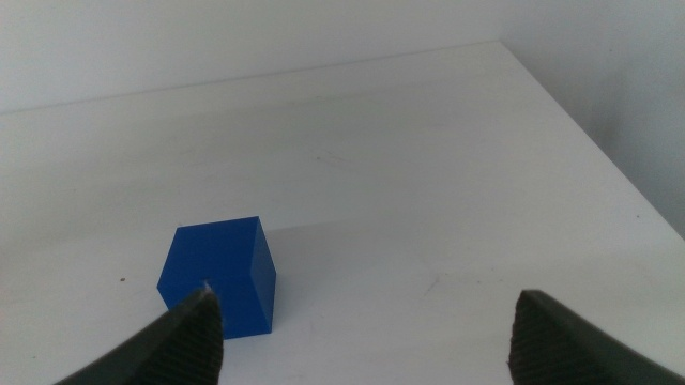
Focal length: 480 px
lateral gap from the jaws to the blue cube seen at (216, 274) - left 7.1 cm
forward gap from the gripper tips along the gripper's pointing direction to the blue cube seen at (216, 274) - 12.1 cm
